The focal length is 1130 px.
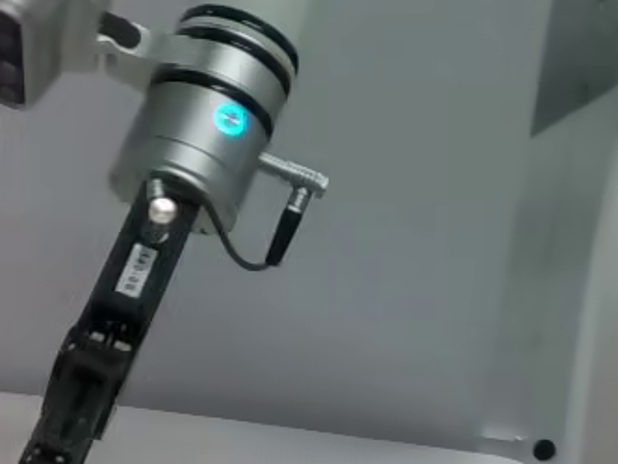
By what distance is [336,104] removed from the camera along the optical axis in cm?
80.1

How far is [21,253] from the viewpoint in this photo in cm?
82.0

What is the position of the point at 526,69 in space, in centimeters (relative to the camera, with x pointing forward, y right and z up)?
(80.0, 15.5, 11.6)

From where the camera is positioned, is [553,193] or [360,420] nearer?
[360,420]

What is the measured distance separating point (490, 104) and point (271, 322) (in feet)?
0.733

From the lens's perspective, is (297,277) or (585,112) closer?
(297,277)

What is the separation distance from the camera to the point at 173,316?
0.830m

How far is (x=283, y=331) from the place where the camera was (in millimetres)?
831

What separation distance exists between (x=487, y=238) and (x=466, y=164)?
57mm

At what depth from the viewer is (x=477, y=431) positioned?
84.6 centimetres

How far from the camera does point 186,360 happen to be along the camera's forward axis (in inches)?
32.83

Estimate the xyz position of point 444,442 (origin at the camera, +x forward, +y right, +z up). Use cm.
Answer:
(84.3, 10.0, -15.5)

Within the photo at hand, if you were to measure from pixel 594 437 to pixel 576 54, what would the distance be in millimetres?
1294

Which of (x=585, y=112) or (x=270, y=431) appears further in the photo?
(x=585, y=112)

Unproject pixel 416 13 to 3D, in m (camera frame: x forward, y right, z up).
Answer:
(0.790, 0.076, 0.154)

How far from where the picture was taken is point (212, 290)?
82.6 centimetres

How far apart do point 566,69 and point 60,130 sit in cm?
109.5

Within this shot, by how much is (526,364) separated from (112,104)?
47.74 inches

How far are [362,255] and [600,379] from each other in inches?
79.02

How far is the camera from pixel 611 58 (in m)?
1.729

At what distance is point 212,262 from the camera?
2.700ft
